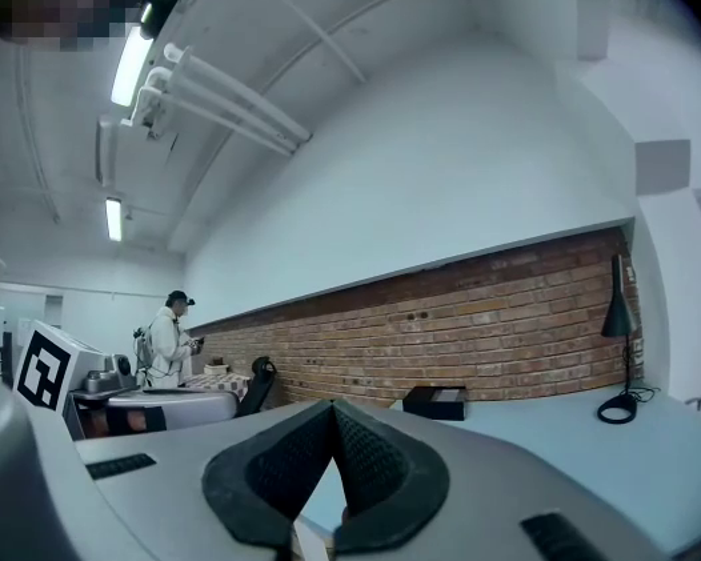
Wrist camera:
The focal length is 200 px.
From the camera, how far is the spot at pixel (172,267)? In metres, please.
Around 3.417 metres.
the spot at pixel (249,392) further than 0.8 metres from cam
yes
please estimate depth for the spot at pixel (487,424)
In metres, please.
Estimated at 0.553 metres.
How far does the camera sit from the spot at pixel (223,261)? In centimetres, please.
Maybe 221.9 centimetres.
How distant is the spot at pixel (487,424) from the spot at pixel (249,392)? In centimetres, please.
Just about 157.9 centimetres.
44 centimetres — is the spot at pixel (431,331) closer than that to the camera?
no
